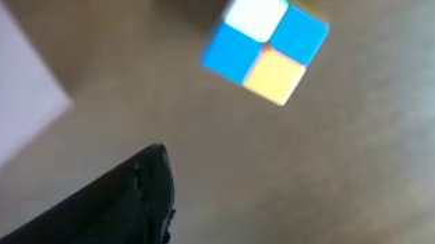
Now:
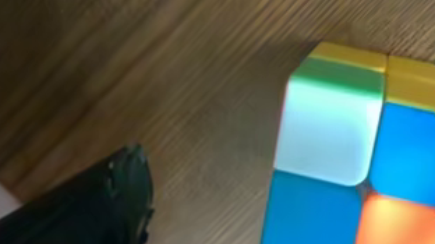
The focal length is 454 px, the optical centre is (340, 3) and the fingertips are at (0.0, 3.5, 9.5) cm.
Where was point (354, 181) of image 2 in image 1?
[262, 40]
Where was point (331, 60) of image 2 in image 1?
out of view
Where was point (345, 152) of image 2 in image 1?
[262, 25]
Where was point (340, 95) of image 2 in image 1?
out of view
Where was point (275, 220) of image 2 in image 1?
[215, 48]
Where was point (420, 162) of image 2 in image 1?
[295, 38]
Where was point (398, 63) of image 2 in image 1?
out of view
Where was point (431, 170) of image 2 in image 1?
[298, 43]
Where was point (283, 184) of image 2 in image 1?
[226, 32]
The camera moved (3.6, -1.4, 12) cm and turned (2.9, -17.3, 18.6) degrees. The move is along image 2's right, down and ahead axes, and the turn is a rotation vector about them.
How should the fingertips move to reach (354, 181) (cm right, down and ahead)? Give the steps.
Match in image 1: (262, 40)
Lens distortion: small
With the camera's turn undone = (262, 40) rotated by (-2.9, 17.3, -18.6) degrees = (418, 64)
Parallax in y = 64 - 181 = -117 px
Pixels from centre = 64 - 3 = 61 px
Depth = (focal length * move down - pixels from centre * move ahead) / parallax = (454 * (-1.4) - 61 * 12) / (-117) = (-635.6 - 732) / (-117) = -1367.6 / (-117) = 11.7 cm
Right of the camera = (x - centre x) * depth / focal length = (354 - 340) * 11.7 / 454 = 0.4 cm
Down from the camera = (y - centre y) * depth / focal length = (181 - 3) * 11.7 / 454 = 4.6 cm
From the fingertips = (right, down, depth) - fingertips = (0.4, 4.6, 11.7) - (0.0, 3.5, 9.5) = (0.4, 1.1, 2.2) cm
Between the fingers? no
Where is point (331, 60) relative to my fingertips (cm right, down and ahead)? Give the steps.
Match in image 1: out of view, so can't triangulate
Depth by eye: about 13.7 cm
Right of the camera = (x - centre x) * depth / focal length = (331 - 340) * 13.7 / 454 = -0.3 cm
Down from the camera = (y - centre y) * depth / focal length = (60 - 3) * 13.7 / 454 = 1.7 cm
From the fingertips = (right, down, depth) - fingertips = (-0.3, 1.7, 13.7) - (0.0, 3.5, 9.5) = (-0.3, -1.8, 4.2) cm
Between the fingers? no
